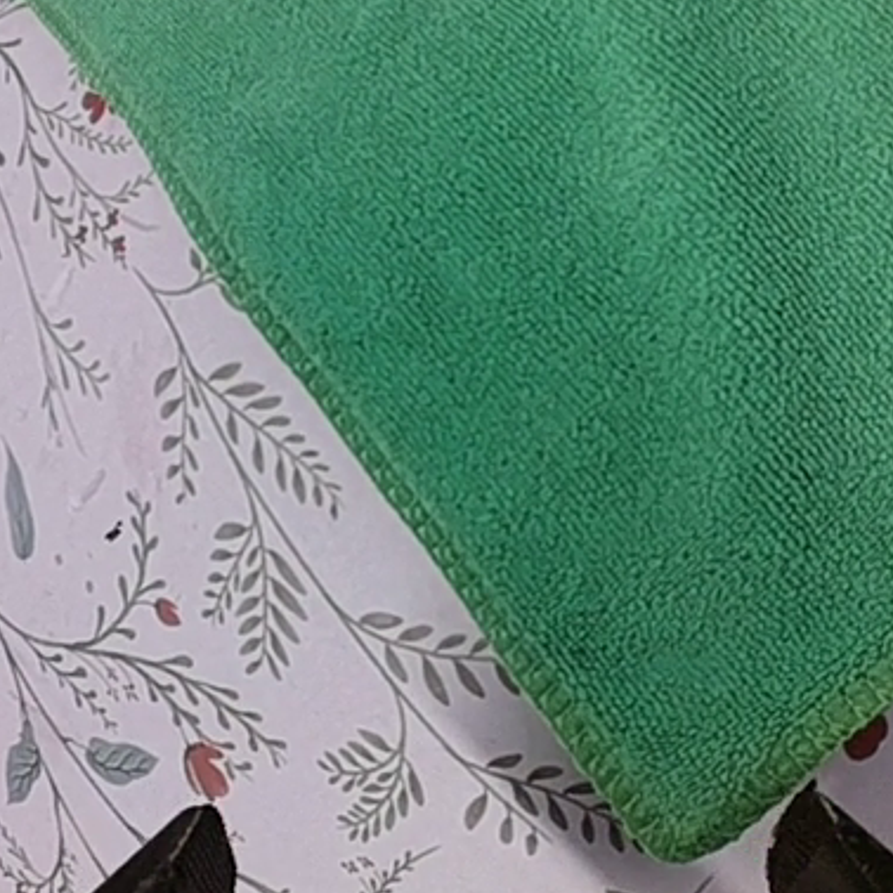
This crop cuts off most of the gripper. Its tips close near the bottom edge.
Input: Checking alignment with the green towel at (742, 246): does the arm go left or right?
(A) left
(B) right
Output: B
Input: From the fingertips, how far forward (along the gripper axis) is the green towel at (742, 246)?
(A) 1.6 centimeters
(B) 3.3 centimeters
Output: B
